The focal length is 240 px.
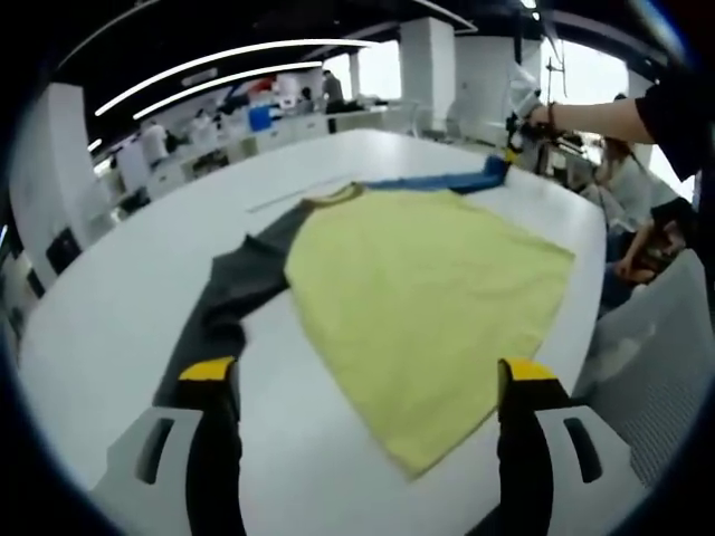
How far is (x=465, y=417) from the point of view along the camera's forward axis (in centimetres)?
14.3

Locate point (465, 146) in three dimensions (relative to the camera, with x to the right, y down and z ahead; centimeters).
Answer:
(158.8, -185.8, 324.6)

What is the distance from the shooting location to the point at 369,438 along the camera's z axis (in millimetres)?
140

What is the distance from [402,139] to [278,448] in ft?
3.315

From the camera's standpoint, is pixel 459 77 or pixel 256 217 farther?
pixel 459 77

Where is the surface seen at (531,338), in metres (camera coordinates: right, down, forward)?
(0.165, 0.076, 0.187)

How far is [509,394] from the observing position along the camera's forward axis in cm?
7.3

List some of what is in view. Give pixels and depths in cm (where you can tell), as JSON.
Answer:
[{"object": "dark grey sleeve", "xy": [229, 290], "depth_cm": 24.8}, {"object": "white table", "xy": [123, 302]}, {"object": "blue sleeve", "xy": [447, 181], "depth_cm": 46.6}, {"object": "seated person", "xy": [626, 212]}]

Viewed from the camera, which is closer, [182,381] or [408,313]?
[182,381]

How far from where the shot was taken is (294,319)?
0.231 meters

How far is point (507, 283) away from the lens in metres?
0.247

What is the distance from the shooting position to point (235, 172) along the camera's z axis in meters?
0.713

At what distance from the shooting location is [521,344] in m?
0.184

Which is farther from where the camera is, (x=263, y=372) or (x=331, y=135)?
(x=331, y=135)

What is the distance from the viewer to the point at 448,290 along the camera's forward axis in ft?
0.810

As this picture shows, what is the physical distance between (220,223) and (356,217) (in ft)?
0.928

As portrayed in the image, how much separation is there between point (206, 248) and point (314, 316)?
27.2 centimetres

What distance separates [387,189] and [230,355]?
1.293ft
